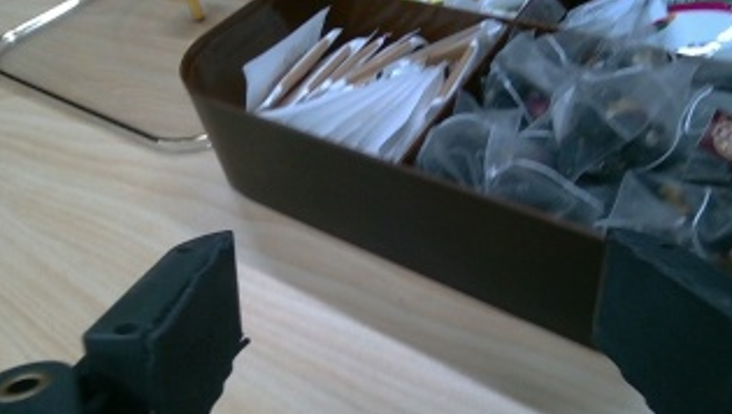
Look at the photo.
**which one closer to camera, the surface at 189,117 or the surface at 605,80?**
the surface at 605,80

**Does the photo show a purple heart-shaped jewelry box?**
no

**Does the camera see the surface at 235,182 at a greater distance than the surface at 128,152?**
no

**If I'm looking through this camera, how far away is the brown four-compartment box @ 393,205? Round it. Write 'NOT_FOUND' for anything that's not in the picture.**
19 centimetres

